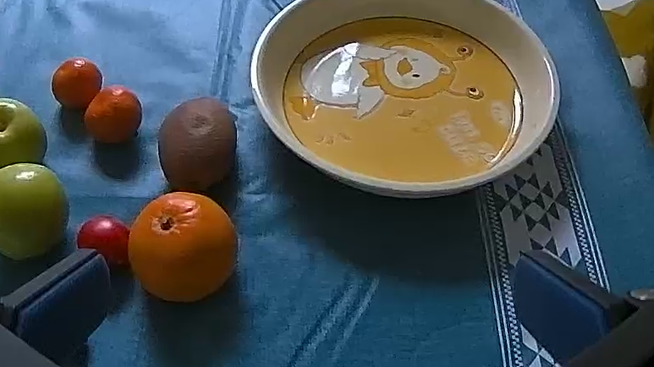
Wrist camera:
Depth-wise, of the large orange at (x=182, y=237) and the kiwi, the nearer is the large orange.
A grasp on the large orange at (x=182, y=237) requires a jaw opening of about 57 mm.
